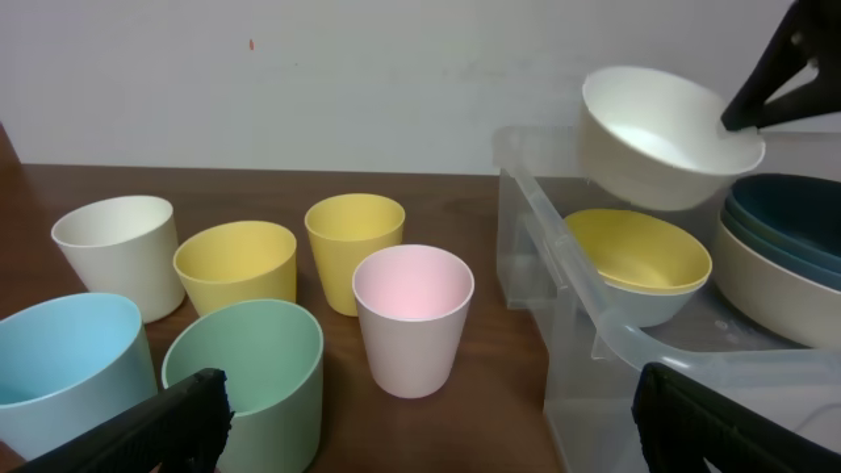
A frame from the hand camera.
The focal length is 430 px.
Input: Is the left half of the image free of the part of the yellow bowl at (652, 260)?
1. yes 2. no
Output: 1
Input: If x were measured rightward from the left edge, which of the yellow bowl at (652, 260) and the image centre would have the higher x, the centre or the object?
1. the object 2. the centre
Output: 1
